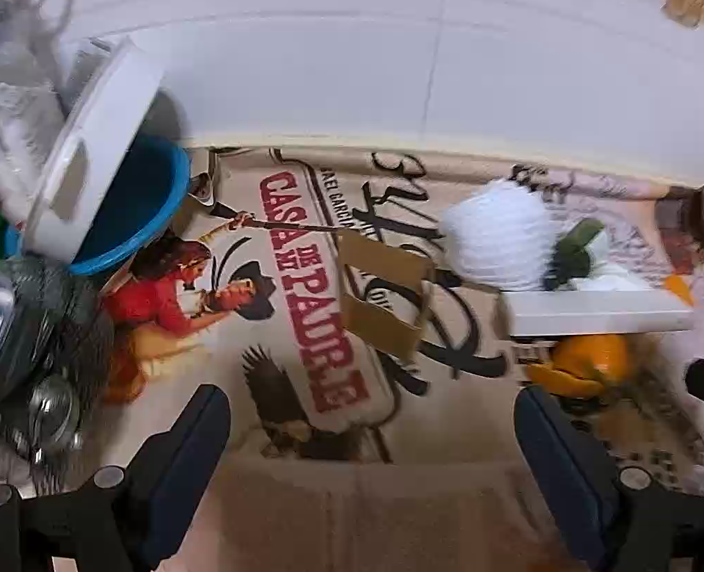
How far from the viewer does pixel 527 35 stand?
0.30 m

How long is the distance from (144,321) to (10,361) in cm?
11.7

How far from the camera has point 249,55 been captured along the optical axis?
0.32 meters

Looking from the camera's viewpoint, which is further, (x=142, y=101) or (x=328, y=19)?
(x=328, y=19)

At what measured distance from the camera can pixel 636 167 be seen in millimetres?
403

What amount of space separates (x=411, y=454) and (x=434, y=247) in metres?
0.18

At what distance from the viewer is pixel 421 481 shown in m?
0.25

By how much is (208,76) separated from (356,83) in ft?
0.44

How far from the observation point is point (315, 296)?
13.06 inches

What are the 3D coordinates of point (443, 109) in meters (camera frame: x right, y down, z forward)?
(0.084, -0.166, 0.370)

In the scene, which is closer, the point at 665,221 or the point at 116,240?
the point at 116,240

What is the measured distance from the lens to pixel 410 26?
0.30m

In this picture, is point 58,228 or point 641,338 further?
point 641,338

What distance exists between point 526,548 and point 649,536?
21.2 cm

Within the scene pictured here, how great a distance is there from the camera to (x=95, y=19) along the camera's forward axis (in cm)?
27.4

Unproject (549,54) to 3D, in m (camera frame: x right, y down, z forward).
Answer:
(0.176, -0.208, 0.313)

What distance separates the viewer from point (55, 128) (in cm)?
23.5
